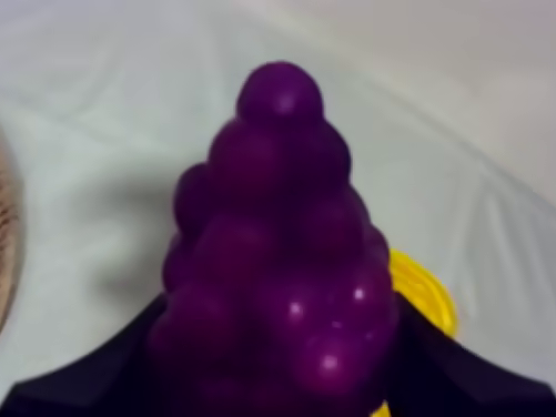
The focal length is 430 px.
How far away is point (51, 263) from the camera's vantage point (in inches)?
13.86

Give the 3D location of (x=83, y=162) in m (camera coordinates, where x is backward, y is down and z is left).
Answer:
(-0.373, -0.043, 0.182)

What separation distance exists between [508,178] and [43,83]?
556 mm

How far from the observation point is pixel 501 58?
37.5 centimetres

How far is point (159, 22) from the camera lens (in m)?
0.410

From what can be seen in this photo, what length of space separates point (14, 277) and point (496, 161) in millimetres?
553

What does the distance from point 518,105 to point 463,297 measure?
9.00 inches

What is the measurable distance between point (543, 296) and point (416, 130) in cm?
29.1

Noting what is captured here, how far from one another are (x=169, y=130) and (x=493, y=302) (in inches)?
16.43

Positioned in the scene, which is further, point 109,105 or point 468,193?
point 468,193

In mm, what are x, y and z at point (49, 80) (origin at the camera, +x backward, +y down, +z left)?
(-375, -128, 230)

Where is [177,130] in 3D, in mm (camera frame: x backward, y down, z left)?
(-399, -74, 96)

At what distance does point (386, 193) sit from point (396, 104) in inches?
4.13

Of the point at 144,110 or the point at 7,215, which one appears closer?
the point at 7,215

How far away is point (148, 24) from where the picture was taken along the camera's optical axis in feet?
1.334

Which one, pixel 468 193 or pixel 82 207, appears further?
pixel 468 193

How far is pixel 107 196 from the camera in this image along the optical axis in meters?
0.374

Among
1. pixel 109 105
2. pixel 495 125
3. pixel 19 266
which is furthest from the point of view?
pixel 495 125

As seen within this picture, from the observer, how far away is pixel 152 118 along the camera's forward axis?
15.56 inches

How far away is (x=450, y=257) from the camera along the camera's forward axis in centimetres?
46.0

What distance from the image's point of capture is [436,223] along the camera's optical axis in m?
0.460

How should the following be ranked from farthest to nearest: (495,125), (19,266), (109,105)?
(495,125) → (109,105) → (19,266)

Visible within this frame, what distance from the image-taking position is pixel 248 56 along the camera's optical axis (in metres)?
0.428
